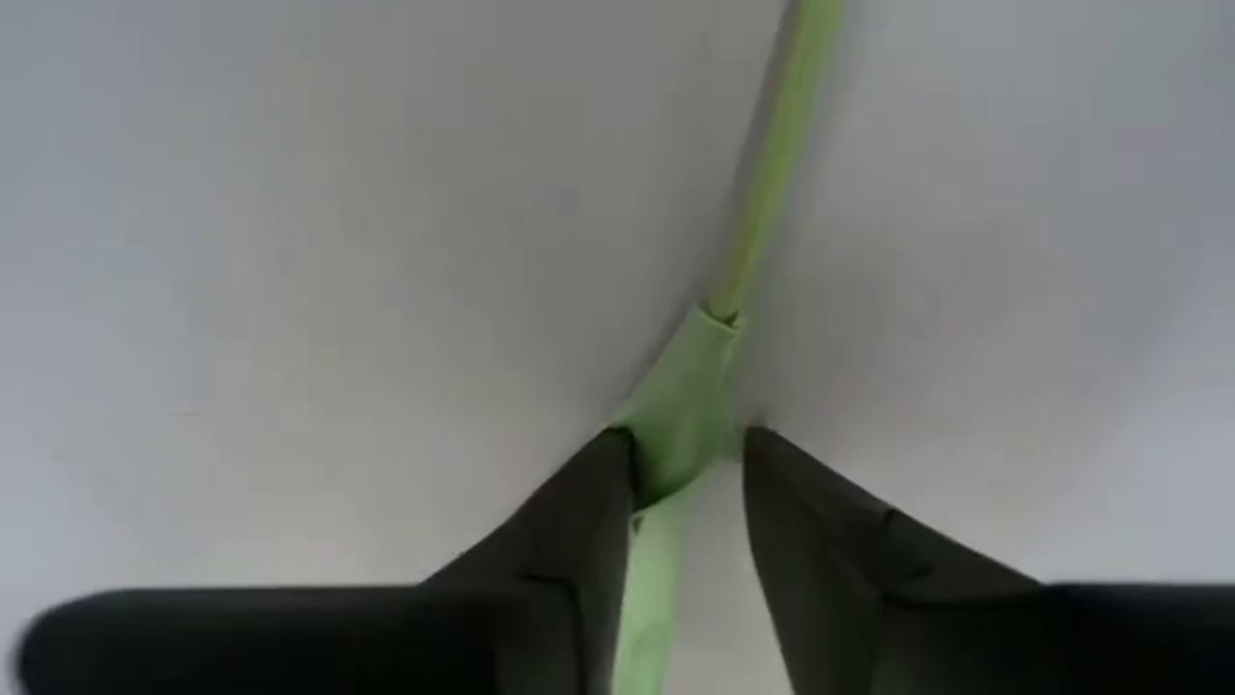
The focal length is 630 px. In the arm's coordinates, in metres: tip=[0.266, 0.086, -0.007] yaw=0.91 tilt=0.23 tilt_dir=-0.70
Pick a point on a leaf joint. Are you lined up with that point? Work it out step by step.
Leaf joint: at (680, 394)
Where the gripper would land: (687, 457)
Gap right in the image: about -0.002 m
Gap up in the image: about 0.017 m
Image right, in the arm's axes = (cos(yaw), sin(yaw)) = (cos(0.91), sin(0.91)) = (0.614, 0.790)
Image up, in the arm's axes = (-sin(yaw), cos(yaw)) = (-0.790, 0.614)
Move = gap right * image right + gap up * image up = -0.002 * (0.614, 0.790) + 0.017 * (-0.790, 0.614) = (-0.015, 0.009) m
Goal = tip + move = (0.266, 0.086) + (-0.015, 0.009) = (0.251, 0.095) m
Distance to move = sqrt((-0.015)^2 + 0.009^2) = 0.017 m
Lined up (within 0.02 m)? 0.017 < 0.02, so yes
